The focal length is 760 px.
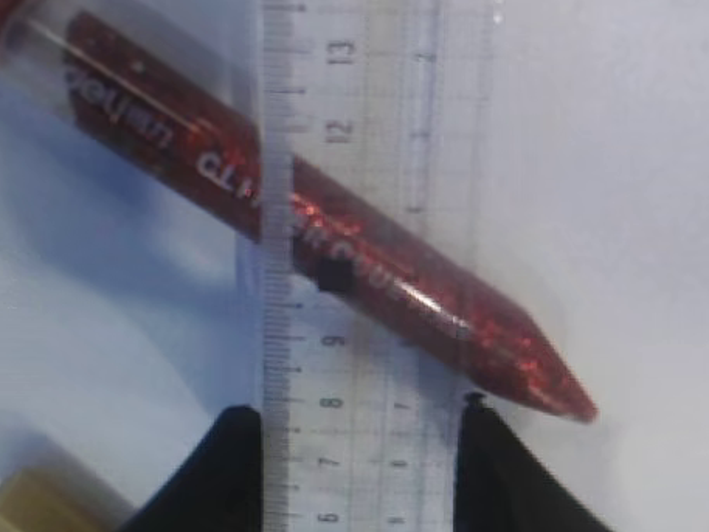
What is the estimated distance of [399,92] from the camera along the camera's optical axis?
10.6cm

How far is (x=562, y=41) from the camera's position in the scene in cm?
10.8

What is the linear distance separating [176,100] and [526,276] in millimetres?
59

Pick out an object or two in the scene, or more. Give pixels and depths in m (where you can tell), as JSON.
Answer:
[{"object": "clear ruler", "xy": [360, 211]}, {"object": "red glitter glue pen", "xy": [298, 211], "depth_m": 0.107}]

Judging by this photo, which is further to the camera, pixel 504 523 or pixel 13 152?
pixel 13 152

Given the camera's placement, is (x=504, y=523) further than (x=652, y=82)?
No

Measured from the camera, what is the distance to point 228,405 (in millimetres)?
128

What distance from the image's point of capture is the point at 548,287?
12.1 cm

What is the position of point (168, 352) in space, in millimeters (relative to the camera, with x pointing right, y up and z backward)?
(-31, -14, -125)

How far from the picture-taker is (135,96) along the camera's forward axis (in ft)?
0.327

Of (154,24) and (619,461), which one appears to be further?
(619,461)

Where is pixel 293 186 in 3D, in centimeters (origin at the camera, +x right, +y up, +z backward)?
(-0.8, 1.1, -10.6)

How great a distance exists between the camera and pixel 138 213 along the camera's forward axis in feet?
0.384

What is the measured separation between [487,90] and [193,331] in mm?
59

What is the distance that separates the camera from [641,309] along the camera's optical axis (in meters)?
0.122

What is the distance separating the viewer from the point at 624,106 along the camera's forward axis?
11.1cm

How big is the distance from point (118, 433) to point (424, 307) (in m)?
0.058
